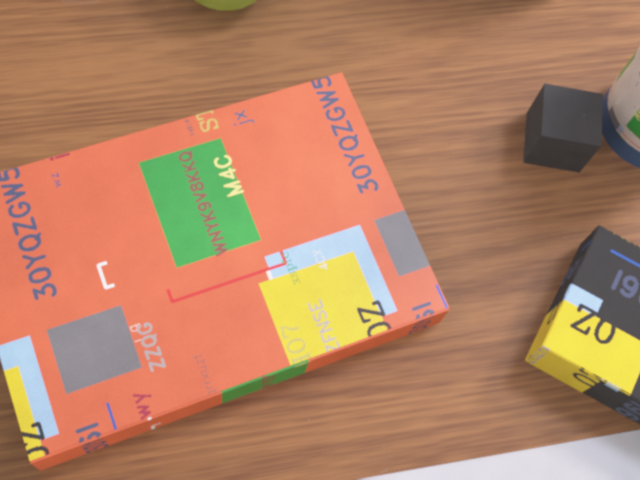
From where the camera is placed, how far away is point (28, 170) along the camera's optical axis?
47.2cm

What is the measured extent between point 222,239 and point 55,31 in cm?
16.9

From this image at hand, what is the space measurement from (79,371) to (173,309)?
0.173ft

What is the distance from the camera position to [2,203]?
0.464m

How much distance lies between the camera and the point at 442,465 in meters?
0.463

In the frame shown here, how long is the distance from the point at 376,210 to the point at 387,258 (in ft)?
0.088

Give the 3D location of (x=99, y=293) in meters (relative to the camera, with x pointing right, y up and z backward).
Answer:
(-0.107, -0.026, -0.452)

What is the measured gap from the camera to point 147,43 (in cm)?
53.5

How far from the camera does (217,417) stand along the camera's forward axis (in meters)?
0.460

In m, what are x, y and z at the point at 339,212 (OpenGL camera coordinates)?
(0.010, 0.014, -0.480)

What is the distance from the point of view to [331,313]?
460mm

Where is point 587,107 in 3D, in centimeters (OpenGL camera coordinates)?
(14.7, 7.3, -50.9)

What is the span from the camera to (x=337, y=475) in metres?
0.455

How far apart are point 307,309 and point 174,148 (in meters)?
0.111

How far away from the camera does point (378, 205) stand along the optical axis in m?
0.484

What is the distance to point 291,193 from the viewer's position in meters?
0.482
